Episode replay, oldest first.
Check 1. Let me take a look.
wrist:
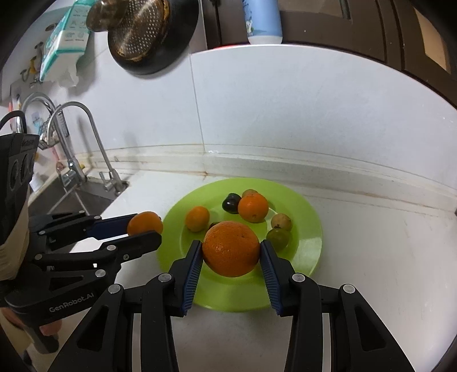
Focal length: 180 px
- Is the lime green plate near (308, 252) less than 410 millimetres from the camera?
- yes
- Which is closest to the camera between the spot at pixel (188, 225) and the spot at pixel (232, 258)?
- the spot at pixel (232, 258)
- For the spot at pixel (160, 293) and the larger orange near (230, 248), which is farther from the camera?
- the larger orange near (230, 248)
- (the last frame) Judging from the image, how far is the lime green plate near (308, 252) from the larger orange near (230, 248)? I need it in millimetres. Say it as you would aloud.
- one hundred twenty-five millimetres
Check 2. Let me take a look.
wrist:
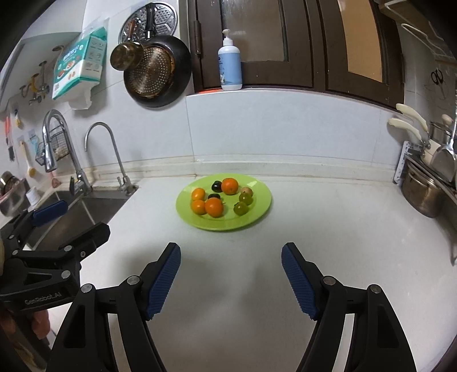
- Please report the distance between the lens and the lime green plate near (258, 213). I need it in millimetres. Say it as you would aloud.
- three hundred forty-nine millimetres
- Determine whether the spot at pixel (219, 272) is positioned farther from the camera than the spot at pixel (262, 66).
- no
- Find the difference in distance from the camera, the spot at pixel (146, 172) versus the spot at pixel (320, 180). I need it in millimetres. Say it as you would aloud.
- ninety-two millimetres
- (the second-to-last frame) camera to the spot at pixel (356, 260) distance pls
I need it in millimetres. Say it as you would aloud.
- one hundred seventy-eight millimetres
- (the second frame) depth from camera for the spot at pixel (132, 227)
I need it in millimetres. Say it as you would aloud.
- three hundred sixty-two millimetres
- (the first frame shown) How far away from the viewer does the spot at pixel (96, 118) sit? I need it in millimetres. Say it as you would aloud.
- three hundred eighty millimetres
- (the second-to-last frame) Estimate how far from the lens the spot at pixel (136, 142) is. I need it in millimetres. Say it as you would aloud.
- three hundred ninety-two millimetres
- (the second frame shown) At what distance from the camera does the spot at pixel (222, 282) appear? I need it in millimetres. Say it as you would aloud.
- two hundred forty-six millimetres
